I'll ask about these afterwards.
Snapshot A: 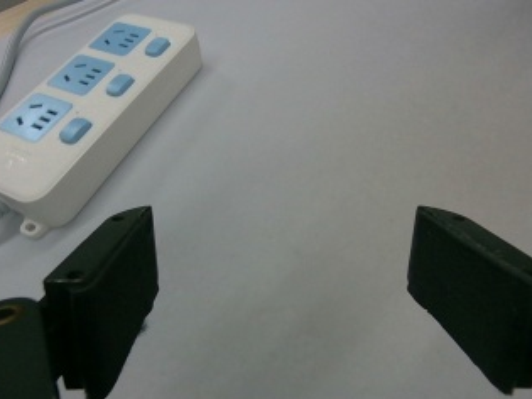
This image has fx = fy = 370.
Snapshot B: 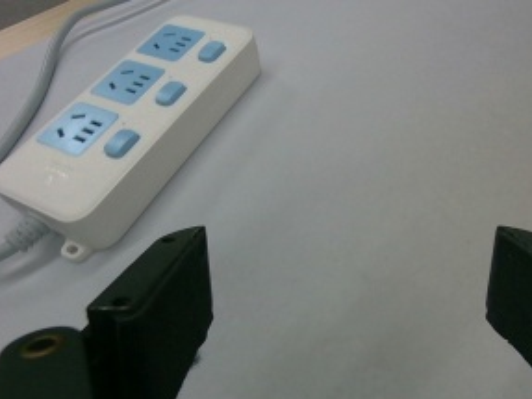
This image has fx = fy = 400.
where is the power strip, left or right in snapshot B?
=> Left.
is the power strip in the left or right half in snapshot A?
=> Left.
